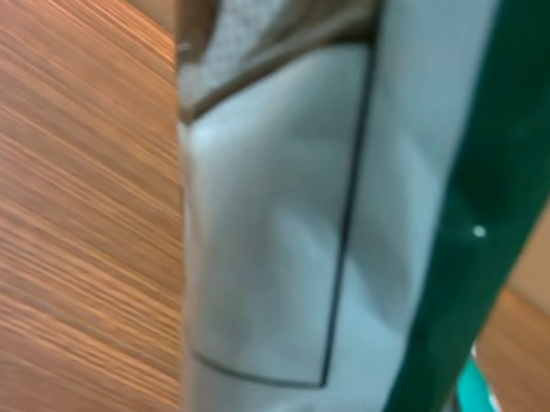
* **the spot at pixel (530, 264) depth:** 0.322 m.
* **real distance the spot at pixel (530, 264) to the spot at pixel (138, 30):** 0.309 m.
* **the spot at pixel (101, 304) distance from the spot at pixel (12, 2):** 0.160 m.
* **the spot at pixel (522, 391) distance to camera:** 0.313 m.
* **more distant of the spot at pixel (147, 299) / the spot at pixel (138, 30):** The spot at pixel (138, 30).
